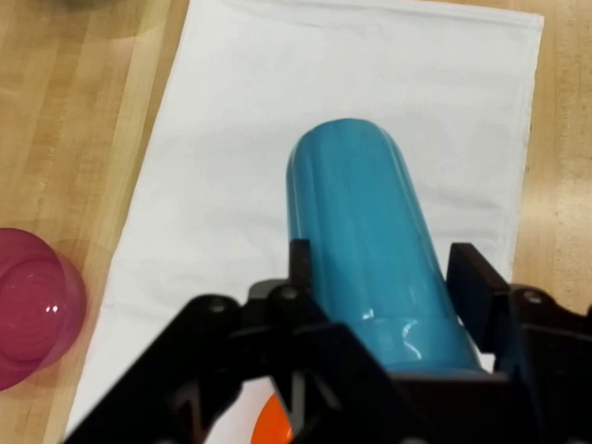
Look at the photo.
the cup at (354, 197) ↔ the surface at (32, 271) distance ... 34.8 centimetres.
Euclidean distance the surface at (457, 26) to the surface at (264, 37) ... 17.0 centimetres.
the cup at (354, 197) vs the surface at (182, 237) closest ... The cup at (354, 197).
